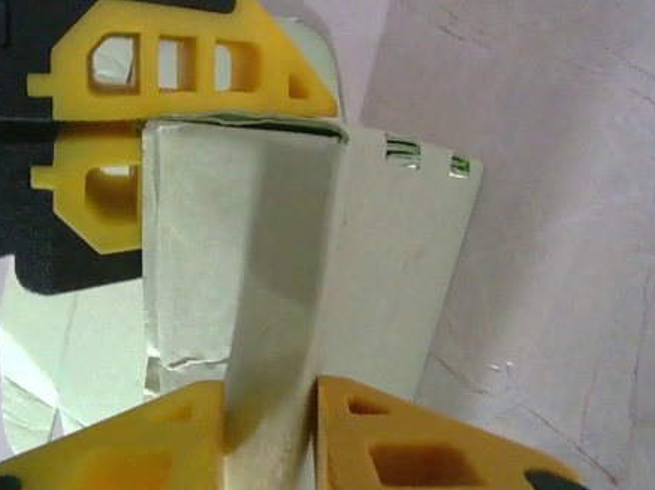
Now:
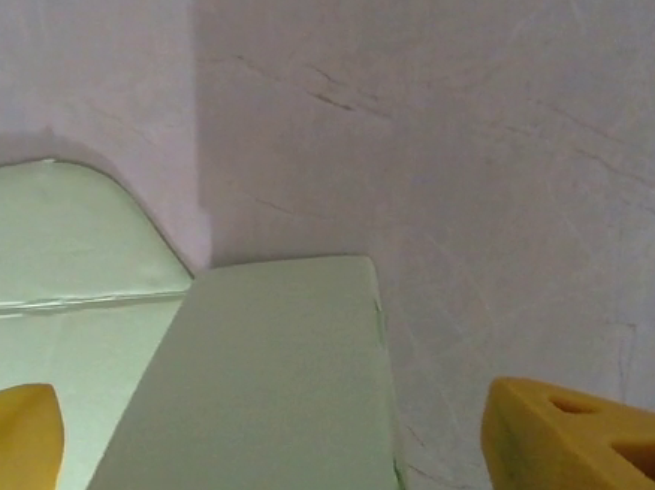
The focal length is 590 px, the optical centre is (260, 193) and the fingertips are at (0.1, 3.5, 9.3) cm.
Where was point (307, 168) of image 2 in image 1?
[421, 79]
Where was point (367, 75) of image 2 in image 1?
[479, 16]
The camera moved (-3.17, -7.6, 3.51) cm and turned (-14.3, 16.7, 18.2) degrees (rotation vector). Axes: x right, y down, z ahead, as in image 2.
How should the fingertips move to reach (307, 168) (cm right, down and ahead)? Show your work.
Same point in image 1: (421, 79)
Lens distortion: small
Without the rotation = (421, 79) rotated by (14.3, -16.7, -18.2) degrees = (183, -99)
Shift in y = -99 - 168 = -267 px
Pixels from centre = -99 - 193 = -292 px
Depth = (focal length × move down - pixels from centre × move ahead) / shift = (590 × (-7.6) - (-292) × 3.51) / (-267) = (-4484 - (-1024.92)) / (-267) = -3459.08 / (-267) = 13.0 cm
Right of the camera = (x - centre x) × depth / focal length = (307 - 260) × 13.0 / 590 = 1.0 cm
Down from the camera = (y - centre y) × depth / focal length = (168 - 193) × 13.0 / 590 = -0.6 cm
Offset = (right, down, depth) - fingertips = (1.0, -0.6, 13.0) - (0.1, 3.5, 9.3) = (0.9, -4.1, 3.7) cm
Would the fingertips close on that exact spot? no
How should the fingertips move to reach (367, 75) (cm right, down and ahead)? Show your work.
Same point in image 1: (479, 16)
Lens distortion: small
Without the rotation = (479, 16) rotated by (14.3, -16.7, -18.2) degrees = (221, -185)
Shift in y = -185 - 75 = -260 px
Pixels from centre = -185 - 193 = -378 px
Depth = (focal length × move down - pixels from centre × move ahead) / shift = (590 × (-7.6) - (-378) × 3.51) / (-260) = (-4484 - (-1326.78)) / (-260) = -3157.22 / (-260) = 12.1 cm
Right of the camera = (x - centre x) × depth / focal length = (367 - 260) × 12.1 / 590 = 2.2 cm
Down from the camera = (y - centre y) × depth / focal length = (75 - 193) × 12.1 / 590 = -2.4 cm
Offset = (right, down, depth) - fingertips = (2.2, -2.4, 12.1) - (0.1, 3.5, 9.3) = (2.1, -5.9, 2.8) cm
Would the fingertips close on that exact spot? no
